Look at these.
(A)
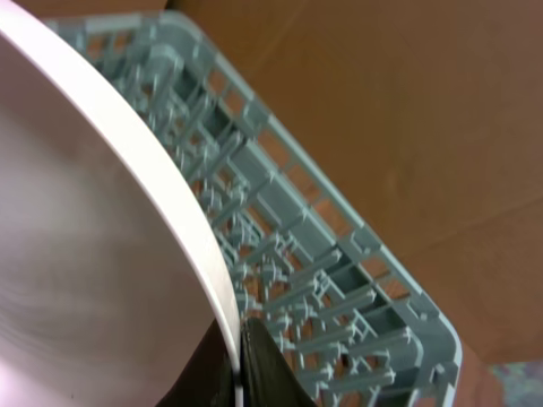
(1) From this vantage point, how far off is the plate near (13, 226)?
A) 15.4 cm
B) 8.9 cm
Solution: B
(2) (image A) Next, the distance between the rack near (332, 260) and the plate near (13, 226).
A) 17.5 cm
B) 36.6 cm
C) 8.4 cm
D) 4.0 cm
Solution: B
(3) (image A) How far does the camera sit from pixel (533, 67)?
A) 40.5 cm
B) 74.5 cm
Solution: A
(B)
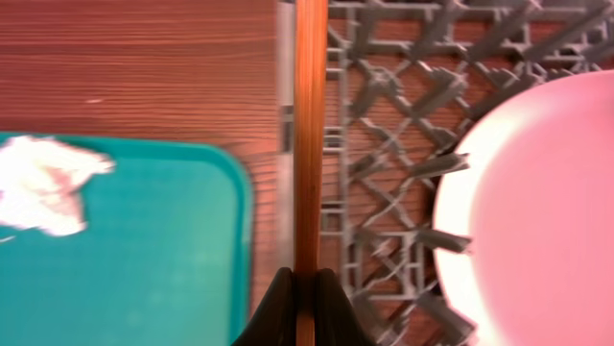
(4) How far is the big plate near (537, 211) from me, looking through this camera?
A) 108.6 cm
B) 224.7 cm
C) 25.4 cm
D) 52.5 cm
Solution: C
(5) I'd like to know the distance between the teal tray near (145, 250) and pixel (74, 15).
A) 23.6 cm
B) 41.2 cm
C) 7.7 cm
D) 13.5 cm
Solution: A
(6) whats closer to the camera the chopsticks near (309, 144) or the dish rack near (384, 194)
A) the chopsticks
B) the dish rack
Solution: A
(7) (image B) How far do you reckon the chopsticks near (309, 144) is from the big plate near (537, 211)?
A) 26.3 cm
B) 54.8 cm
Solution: A
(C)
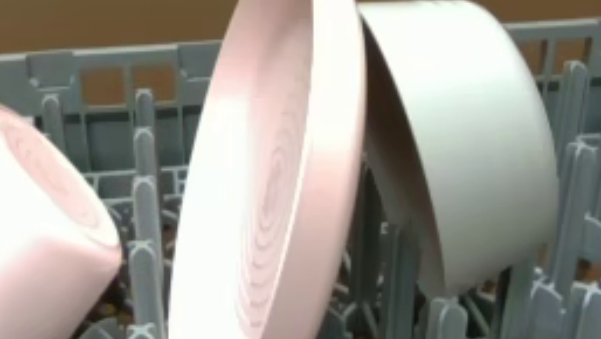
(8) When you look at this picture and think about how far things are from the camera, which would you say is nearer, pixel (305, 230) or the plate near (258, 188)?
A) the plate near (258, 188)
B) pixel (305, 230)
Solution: B
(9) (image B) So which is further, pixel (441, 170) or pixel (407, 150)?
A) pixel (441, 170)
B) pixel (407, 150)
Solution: B
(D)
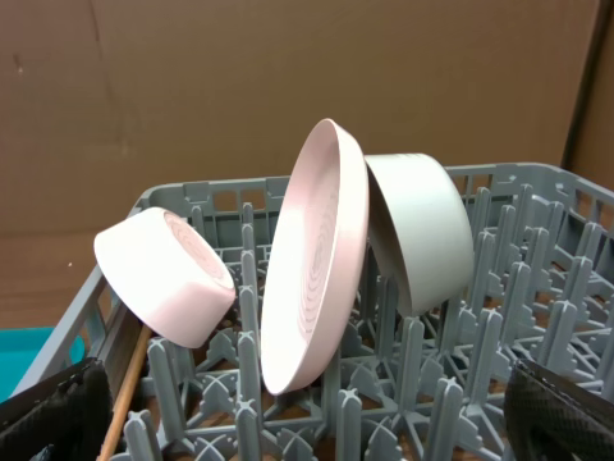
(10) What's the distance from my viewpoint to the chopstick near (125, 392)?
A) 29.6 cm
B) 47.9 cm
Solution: A
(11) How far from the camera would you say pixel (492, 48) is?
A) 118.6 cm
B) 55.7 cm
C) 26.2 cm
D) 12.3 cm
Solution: B
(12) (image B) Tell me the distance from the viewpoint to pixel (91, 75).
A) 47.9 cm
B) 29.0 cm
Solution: B
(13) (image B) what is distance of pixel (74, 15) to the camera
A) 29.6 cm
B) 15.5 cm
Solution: A
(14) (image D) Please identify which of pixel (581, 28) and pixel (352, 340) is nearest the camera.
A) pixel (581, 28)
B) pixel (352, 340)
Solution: B
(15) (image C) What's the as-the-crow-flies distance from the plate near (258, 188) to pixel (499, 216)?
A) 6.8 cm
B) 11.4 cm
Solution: B
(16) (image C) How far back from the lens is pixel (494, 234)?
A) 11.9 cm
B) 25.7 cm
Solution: B
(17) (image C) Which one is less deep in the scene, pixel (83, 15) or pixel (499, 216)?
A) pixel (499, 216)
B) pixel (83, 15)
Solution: A
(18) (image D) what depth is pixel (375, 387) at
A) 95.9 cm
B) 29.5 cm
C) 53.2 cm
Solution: B
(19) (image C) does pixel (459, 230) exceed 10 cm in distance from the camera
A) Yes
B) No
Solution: A
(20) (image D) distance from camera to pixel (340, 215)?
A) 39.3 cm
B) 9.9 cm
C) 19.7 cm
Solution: C
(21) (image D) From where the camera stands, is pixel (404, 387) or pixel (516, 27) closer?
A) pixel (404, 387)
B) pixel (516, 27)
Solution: A
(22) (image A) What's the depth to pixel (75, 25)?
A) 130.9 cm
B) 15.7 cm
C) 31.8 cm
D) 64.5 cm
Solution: C
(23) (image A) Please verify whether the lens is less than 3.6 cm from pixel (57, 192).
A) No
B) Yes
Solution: A
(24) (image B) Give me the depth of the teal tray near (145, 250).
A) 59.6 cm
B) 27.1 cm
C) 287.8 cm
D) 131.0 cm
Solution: B
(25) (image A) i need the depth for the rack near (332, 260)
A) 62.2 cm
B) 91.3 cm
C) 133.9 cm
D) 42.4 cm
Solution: D
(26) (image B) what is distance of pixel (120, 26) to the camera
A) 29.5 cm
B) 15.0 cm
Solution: A
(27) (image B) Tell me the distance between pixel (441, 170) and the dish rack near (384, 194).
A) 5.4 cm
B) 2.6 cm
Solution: A
